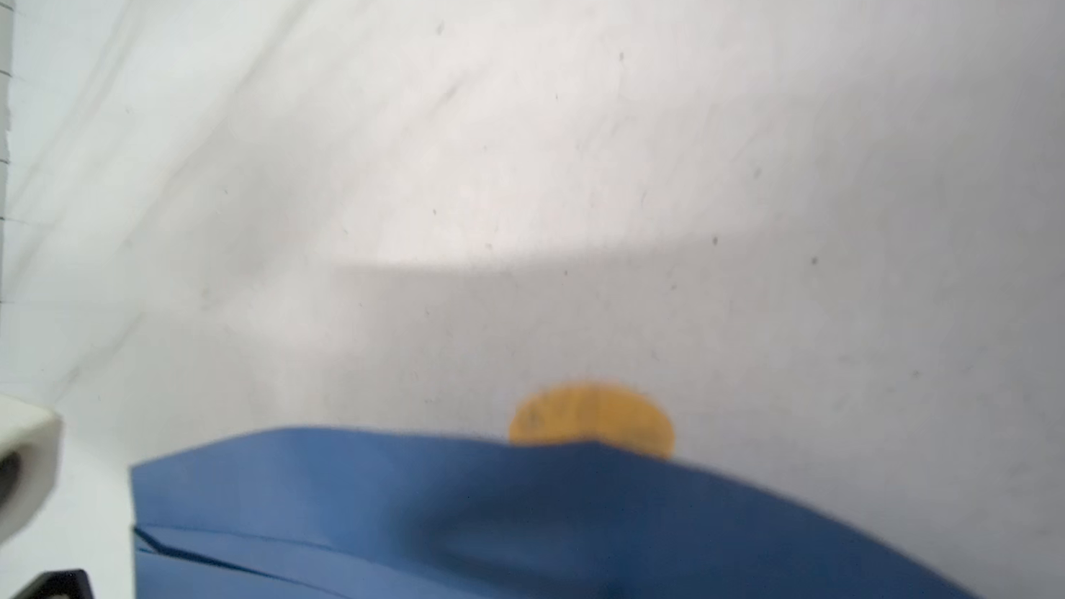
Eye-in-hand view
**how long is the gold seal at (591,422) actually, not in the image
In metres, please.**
0.043 metres or so.

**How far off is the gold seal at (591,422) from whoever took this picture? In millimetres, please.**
It's about 131 millimetres away.

